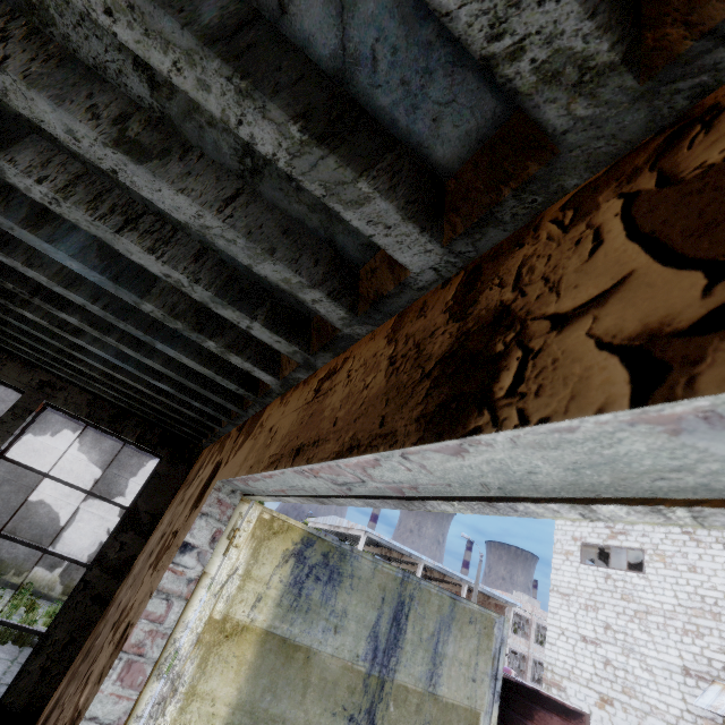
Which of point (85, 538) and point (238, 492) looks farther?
point (85, 538)

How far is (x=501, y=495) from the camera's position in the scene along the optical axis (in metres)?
0.85

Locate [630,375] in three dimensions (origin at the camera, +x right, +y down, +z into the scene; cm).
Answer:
(35, 2, 47)

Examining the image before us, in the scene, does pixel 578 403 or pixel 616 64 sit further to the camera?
pixel 616 64

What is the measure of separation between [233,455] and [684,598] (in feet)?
65.0

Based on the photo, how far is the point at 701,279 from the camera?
1.51 ft

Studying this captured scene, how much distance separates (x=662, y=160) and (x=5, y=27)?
1.82m

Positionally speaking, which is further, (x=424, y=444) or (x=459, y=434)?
(x=424, y=444)

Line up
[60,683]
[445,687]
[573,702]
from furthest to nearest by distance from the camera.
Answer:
[573,702]
[60,683]
[445,687]

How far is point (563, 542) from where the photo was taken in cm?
1928

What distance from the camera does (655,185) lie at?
62 centimetres

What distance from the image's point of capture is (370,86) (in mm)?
952

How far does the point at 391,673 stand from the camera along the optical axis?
2.89 m

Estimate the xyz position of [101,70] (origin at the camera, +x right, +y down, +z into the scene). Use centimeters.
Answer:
(-86, -96, 119)

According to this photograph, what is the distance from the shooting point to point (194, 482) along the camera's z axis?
426 centimetres

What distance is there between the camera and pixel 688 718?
12586mm

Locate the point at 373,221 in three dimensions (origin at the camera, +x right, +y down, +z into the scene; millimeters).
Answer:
(32, -425, 1092)

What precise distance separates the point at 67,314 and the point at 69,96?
6.98 ft

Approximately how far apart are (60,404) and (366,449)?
19.4ft

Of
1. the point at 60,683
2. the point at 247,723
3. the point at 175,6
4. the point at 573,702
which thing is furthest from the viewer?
the point at 573,702

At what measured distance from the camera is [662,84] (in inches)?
25.2

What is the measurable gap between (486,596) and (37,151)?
170 ft

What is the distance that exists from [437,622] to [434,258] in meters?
3.36
